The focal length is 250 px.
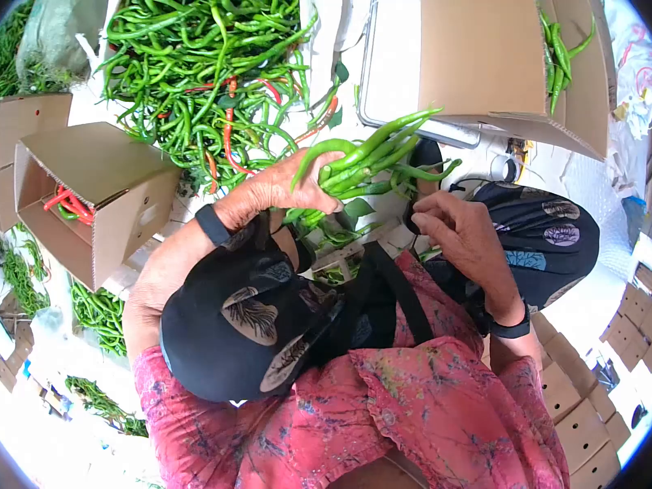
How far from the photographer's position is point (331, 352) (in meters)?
0.299

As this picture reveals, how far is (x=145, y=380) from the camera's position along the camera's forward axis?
172 mm

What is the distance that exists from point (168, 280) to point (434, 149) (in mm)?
611

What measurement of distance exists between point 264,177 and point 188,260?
0.128 meters

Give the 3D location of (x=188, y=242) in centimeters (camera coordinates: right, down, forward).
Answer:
(-15.1, 0.0, 24.6)

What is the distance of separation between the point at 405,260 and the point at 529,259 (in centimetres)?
21.0

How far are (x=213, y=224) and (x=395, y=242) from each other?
1.670 ft

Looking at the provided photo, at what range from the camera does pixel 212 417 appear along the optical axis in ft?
0.572

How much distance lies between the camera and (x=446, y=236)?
249 mm

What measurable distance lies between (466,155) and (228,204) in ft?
2.000

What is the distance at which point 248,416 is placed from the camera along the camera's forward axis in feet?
0.669

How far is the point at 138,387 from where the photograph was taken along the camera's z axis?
17.3cm

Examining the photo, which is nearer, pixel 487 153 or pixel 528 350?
pixel 528 350

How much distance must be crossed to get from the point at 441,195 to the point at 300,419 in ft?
0.858

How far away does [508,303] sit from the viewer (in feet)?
0.714

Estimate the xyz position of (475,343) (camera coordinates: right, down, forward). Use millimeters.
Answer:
(235, 159, 322)

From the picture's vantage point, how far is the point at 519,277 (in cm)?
26.8

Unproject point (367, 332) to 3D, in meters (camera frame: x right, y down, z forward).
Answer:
(0.055, 0.117, 0.317)

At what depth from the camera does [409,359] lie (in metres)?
0.237
